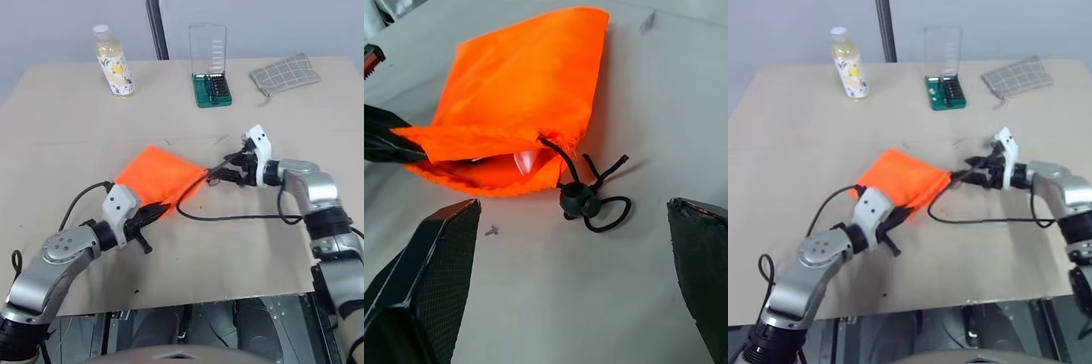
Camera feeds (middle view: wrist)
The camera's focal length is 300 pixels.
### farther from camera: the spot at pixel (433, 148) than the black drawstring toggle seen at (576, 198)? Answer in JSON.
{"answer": true}

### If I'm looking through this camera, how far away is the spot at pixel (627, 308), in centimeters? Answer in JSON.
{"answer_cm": 11.1}

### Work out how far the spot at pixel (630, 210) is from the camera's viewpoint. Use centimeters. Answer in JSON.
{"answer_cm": 14.6}

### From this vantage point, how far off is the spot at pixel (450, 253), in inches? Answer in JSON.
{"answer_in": 2.9}

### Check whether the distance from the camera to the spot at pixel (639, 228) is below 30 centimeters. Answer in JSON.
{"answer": true}

